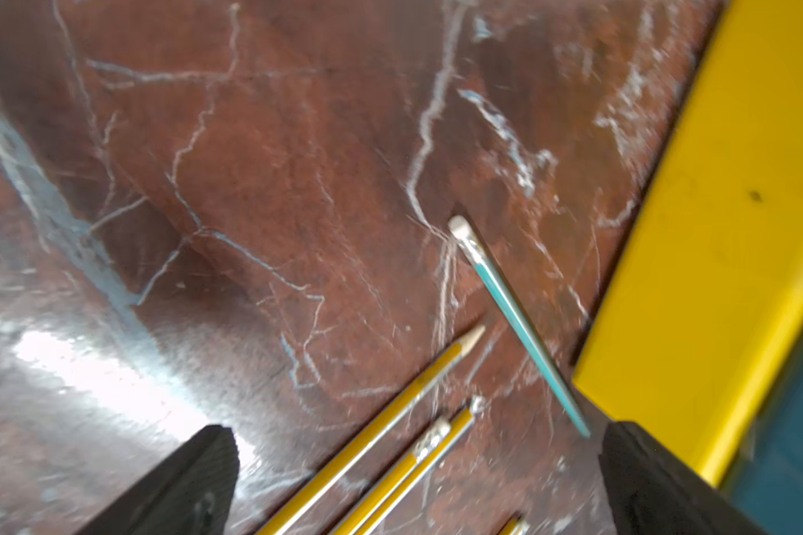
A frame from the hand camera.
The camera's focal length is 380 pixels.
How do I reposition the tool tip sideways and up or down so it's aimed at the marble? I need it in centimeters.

Left: 5.4 cm, then up: 7.3 cm

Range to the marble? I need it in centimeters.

9.7 cm

